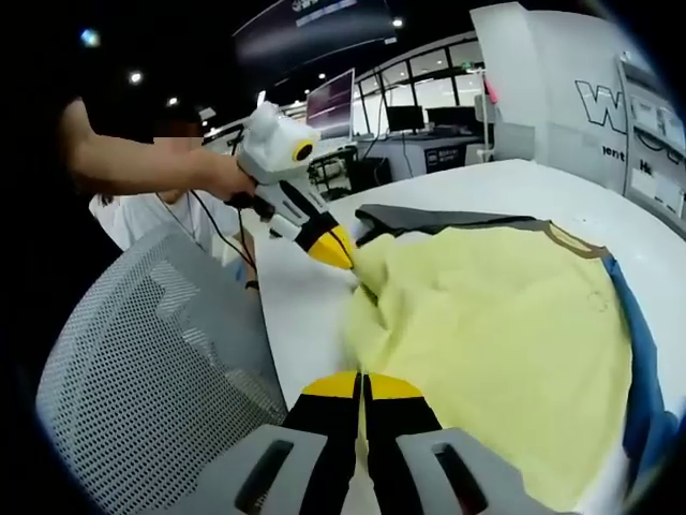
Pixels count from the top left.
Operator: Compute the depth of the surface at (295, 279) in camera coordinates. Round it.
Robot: From where the picture was taken, the surface at (295, 279) is about 0.31 m away.
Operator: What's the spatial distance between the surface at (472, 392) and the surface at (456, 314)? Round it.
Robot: distance from the surface at (472, 392) to the surface at (456, 314) is roughly 0.08 m
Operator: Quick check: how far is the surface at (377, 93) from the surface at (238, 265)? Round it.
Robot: In the real scene, the surface at (377, 93) and the surface at (238, 265) are separated by 5.29 m, point to point.
